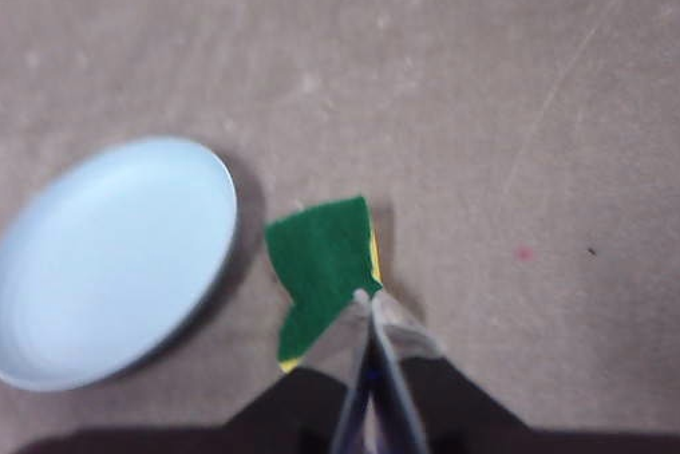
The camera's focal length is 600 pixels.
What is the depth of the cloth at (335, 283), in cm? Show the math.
Physical size ≈ 5.6 cm
Edge pixels: (285, 288), (377, 279)
Apparent size = √((377 - 285)² + (288 - 279)²) = 92 px
Depth = focal length × physical size / apparent size = 600 × 5.6 / 92 = 36.5 cm
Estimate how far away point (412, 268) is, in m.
0.368
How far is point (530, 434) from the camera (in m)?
0.059
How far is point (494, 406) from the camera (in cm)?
8.7
